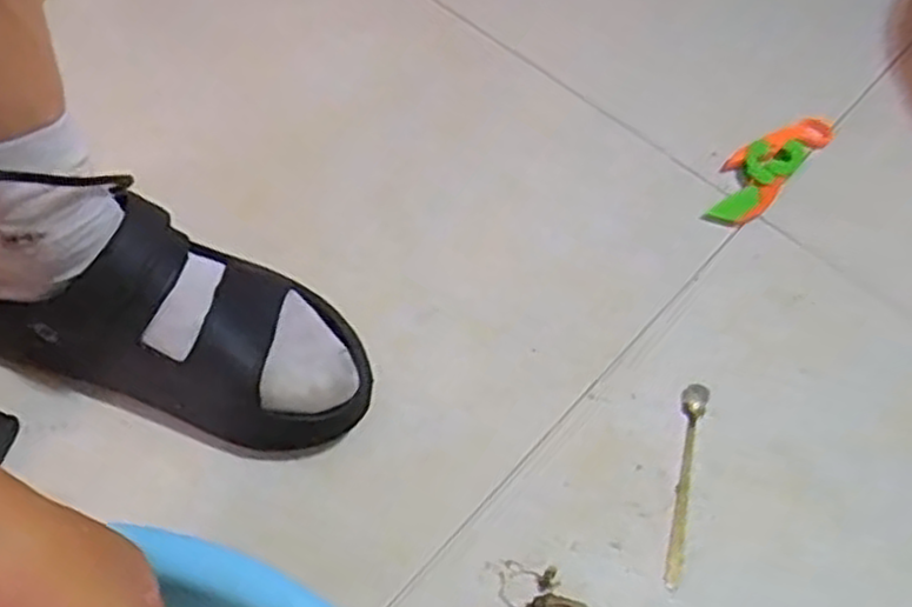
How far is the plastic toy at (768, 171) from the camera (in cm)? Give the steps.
Edge pixels: (814, 117), (714, 222)
Physical size across the view ≈ 12.3 cm
Apparent size = √((814 − 714)² + (222 − 117)²) = 145 px
Focal length ≈ 850 px
Depth = focal length × physical size / apparent size = 850 × 12.3 / 145 = 72.1 cm
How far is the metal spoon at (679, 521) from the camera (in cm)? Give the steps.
Edge pixels: (699, 383), (666, 587)
Physical size across the view ≈ 13.8 cm
Apparent size = √((699 − 666)² + (587 − 383)²) = 207 px
Depth = focal length × physical size / apparent size = 850 × 13.8 / 207 = 56.7 cm
